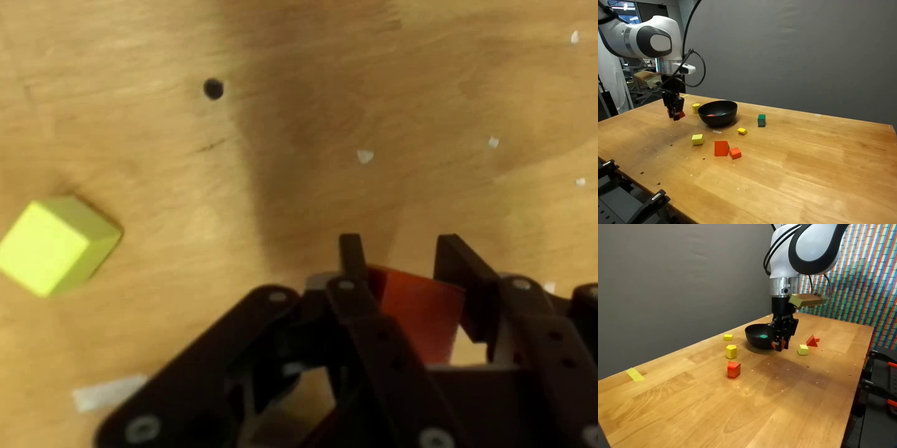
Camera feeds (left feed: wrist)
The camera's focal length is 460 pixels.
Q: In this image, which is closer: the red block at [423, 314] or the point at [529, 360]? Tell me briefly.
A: That's the point at [529, 360].
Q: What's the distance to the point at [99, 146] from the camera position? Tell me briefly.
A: Close to 22 centimetres.
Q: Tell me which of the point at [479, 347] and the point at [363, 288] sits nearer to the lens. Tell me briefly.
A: It looks like the point at [363, 288] is nearer.
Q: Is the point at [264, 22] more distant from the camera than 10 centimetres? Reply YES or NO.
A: YES
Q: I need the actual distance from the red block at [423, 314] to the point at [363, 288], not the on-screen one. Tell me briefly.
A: I get 3 centimetres.
